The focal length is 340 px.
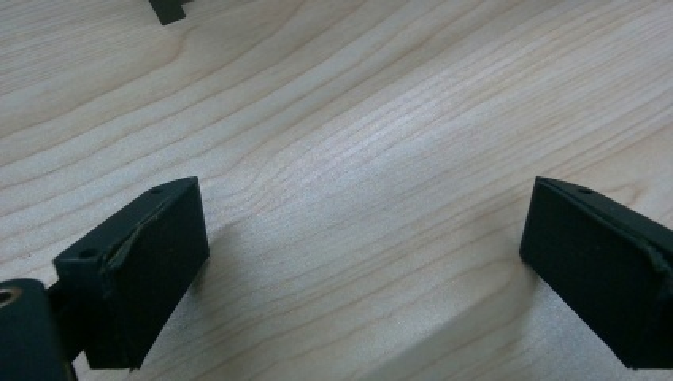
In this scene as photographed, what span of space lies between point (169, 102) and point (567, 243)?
0.520 feet

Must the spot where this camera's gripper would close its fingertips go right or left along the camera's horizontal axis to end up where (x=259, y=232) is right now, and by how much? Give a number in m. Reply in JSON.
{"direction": "left", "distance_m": 0.039}

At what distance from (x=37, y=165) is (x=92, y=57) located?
0.200 ft

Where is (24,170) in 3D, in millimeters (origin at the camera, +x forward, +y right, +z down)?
(138, -125, -8)

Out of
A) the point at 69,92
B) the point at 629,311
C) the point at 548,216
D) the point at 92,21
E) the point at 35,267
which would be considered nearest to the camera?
the point at 629,311

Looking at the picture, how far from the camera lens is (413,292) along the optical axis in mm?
120

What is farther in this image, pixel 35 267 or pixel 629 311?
pixel 35 267

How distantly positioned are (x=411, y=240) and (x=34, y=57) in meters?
0.196

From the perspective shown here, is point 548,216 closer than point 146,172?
Yes

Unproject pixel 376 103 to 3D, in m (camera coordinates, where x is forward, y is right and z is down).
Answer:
(0.157, 0.019, -0.039)

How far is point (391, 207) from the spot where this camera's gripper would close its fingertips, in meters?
0.024

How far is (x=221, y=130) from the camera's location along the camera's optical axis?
148 millimetres

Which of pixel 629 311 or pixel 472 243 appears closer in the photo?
pixel 629 311

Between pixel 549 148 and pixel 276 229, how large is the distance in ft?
0.397

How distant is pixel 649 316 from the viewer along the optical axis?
0.064m

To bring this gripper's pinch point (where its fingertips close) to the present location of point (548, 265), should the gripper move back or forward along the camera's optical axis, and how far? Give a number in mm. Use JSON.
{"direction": "back", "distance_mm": 23}

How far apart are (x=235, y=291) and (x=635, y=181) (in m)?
0.165

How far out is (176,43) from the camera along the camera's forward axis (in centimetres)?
17.1

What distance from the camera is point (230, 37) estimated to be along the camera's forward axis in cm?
17.4

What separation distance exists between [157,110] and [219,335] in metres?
0.101

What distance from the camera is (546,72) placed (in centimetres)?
16.8

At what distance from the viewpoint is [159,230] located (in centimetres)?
7.4

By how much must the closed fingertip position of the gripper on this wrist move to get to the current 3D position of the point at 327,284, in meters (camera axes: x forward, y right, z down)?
(0.008, -0.013, 0.027)

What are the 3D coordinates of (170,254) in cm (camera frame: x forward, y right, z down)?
(7.8, -3.7, 1.5)

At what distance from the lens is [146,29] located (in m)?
0.175

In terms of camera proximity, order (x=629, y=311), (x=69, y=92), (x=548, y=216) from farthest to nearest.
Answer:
1. (x=69, y=92)
2. (x=548, y=216)
3. (x=629, y=311)

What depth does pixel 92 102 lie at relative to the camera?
0.154 metres
